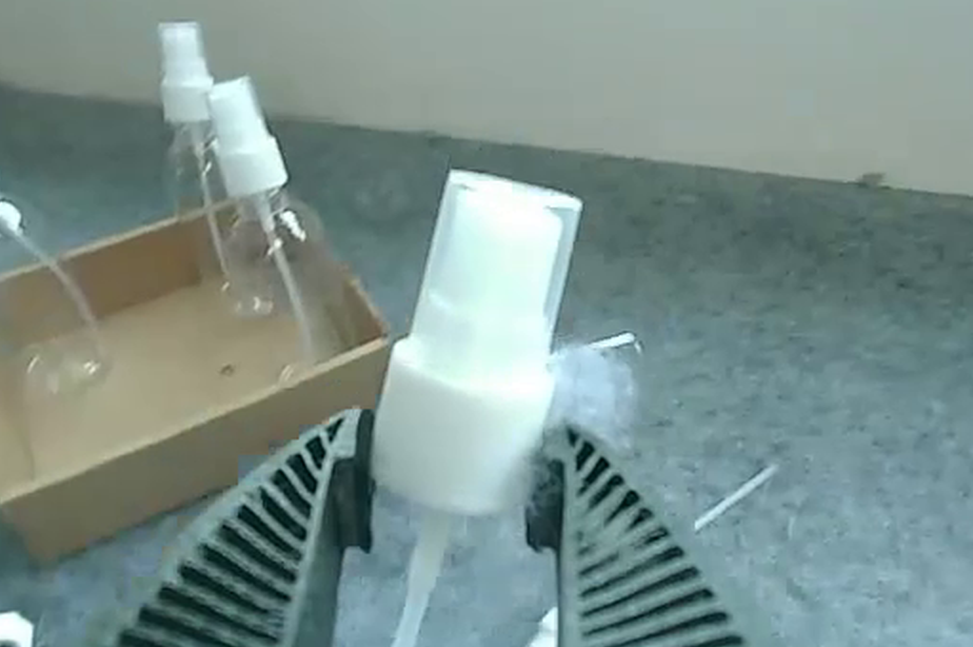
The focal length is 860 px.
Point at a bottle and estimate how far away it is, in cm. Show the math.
Position in the image: (275, 252)
Edge pixels: (242, 78), (287, 313)
Apparent size = sqrt((287 - 242)**2 + (313 - 78)**2) = 239 px
Actual size ~ 9.3 cm
Depth = focal length * actual size / apparent size = 860 * 9.3 / 239 = 33.5 cm
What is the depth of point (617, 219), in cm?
47.0
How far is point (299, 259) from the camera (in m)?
0.333
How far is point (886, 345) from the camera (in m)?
0.377
